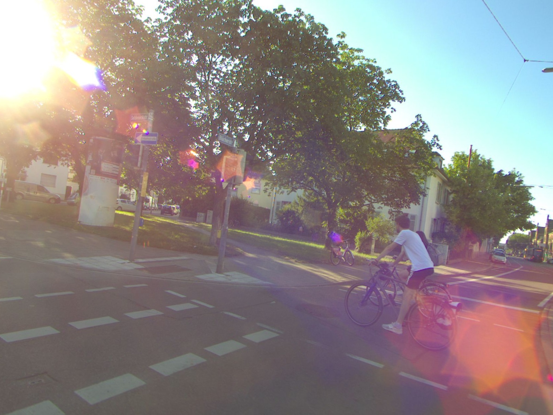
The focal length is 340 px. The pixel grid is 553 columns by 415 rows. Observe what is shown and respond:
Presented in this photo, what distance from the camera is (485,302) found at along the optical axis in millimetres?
10260

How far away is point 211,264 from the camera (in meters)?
10.0

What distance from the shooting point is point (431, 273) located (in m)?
4.94

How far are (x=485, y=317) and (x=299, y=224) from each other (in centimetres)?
2502

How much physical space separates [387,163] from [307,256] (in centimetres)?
689

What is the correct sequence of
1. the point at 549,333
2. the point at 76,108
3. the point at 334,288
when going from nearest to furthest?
the point at 549,333 < the point at 334,288 < the point at 76,108

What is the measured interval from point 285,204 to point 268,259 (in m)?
26.4

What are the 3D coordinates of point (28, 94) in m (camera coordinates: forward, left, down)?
(16.02, 11.53, -5.03)

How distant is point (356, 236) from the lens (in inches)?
1146

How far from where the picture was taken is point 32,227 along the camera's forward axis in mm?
13092

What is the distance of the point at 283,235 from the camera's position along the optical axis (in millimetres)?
33484

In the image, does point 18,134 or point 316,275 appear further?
point 18,134

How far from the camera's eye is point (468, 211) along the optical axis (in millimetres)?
32806

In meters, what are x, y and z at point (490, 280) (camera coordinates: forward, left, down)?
(18.72, -11.81, 3.87)

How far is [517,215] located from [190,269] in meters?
41.7

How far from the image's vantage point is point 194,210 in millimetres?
42736

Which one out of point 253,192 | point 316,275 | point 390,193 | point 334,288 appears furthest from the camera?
point 253,192

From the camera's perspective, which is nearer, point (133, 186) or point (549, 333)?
point (549, 333)

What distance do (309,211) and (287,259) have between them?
22.4 metres

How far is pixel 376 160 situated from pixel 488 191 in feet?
93.5

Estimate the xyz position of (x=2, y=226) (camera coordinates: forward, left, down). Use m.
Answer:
(12.53, 10.07, 0.66)

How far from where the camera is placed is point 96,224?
14130 millimetres
